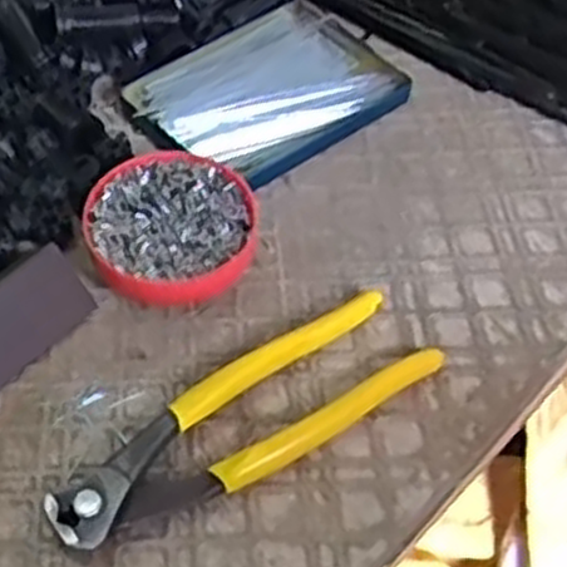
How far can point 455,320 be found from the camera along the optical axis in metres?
0.44

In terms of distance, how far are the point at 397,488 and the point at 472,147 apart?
198 mm

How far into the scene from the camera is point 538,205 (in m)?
0.49

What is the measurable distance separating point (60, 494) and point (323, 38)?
0.32 m

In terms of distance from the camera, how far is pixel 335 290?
17.53 inches

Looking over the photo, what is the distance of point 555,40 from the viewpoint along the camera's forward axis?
21.65 inches

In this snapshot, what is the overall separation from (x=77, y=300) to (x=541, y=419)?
71.8 cm

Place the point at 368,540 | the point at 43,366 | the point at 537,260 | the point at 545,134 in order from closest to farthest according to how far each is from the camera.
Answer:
the point at 368,540
the point at 43,366
the point at 537,260
the point at 545,134

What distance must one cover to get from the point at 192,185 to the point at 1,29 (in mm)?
155

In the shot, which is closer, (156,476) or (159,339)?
(156,476)

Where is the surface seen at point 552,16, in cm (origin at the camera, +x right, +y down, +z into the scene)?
(14.7, -14.7, 55.7)

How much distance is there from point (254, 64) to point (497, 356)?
0.715 ft

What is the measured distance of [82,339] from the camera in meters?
0.42

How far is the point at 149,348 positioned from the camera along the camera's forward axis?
1.379 feet

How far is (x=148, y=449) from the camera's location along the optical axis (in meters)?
0.38

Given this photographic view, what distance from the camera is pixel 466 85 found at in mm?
545

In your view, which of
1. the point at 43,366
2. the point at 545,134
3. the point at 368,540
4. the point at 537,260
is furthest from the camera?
the point at 545,134

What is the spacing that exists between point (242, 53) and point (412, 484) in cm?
27.0

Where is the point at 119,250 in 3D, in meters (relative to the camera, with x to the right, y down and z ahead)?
(-0.072, -0.014, 0.429)

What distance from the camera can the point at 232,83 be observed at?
1.755ft

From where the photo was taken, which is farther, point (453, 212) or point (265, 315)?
point (453, 212)

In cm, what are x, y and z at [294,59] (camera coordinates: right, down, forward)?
(0.6, -12.5, 55.1)

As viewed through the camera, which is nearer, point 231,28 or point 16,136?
point 16,136
